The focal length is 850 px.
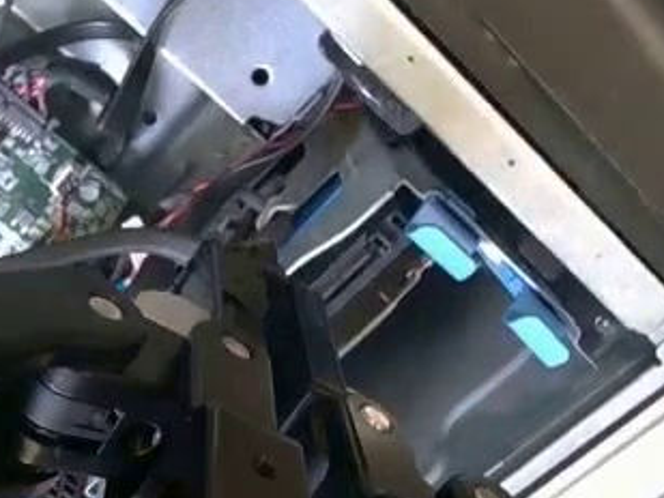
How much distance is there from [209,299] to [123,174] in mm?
205

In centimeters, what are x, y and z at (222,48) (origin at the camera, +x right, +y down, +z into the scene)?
(-2.9, -5.1, 22.4)

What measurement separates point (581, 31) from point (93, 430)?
0.11m

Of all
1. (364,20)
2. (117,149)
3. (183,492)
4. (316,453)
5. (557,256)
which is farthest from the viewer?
(117,149)

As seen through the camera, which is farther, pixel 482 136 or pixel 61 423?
pixel 482 136

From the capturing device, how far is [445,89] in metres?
0.16

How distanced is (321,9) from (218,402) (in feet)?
0.27

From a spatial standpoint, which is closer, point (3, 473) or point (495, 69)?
point (3, 473)

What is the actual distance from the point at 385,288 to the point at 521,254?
0.03 metres

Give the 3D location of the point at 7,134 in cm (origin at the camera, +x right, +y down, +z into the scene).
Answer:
(-11.8, -4.2, 30.2)

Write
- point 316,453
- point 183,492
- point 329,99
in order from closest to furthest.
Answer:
point 183,492 → point 316,453 → point 329,99

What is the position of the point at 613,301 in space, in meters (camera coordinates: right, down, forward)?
(0.057, 0.011, 0.183)

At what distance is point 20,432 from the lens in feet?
0.32

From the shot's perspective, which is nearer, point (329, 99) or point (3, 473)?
point (3, 473)

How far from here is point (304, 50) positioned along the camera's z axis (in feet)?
0.74

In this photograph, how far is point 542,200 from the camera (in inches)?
6.82

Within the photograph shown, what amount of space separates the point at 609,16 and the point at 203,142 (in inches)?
7.52

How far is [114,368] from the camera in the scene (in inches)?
4.04

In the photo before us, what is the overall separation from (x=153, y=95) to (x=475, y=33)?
0.18 m

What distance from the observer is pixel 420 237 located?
0.18 m

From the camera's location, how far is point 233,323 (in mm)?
124

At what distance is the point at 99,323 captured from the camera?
0.339ft

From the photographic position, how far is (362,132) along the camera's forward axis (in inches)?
8.92
